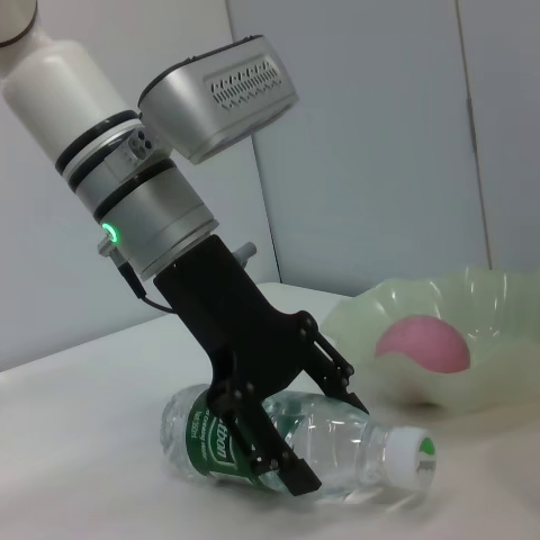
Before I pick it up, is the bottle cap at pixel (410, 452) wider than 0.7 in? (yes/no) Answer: yes
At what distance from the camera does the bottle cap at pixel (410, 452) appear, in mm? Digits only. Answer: 378
